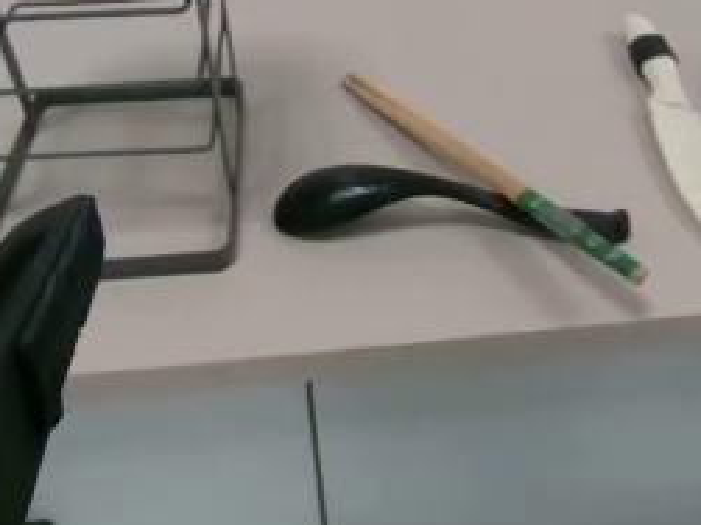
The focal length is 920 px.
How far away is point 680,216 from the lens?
1.389 ft

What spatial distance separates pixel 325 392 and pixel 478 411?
7.4 centimetres

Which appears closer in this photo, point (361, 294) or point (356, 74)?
point (361, 294)

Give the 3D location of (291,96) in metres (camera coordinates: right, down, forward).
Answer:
(-0.033, -0.094, 0.520)

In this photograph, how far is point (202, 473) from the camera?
0.434 meters

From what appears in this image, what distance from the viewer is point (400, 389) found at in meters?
0.399

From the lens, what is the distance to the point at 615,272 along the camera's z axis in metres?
0.395

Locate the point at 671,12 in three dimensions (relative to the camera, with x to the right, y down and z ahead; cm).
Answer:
(20.8, -16.1, 57.9)

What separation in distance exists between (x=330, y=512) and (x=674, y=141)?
259 mm

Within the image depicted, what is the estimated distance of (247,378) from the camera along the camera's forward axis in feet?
1.217

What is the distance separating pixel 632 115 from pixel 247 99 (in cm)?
21.4

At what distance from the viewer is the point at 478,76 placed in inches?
20.75

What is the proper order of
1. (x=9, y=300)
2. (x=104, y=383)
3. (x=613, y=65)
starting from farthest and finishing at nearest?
1. (x=613, y=65)
2. (x=104, y=383)
3. (x=9, y=300)

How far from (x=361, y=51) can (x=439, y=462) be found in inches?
10.08

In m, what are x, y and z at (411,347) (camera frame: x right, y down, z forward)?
(0.025, 0.035, 0.370)

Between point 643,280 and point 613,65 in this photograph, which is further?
point 613,65

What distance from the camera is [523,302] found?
0.383 m

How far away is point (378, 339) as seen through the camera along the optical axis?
37.1 cm

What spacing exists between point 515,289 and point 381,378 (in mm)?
70

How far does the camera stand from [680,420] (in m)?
0.437

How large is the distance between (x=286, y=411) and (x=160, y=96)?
0.210 metres

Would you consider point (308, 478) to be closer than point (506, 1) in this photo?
Yes

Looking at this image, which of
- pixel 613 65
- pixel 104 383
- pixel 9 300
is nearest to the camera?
pixel 9 300
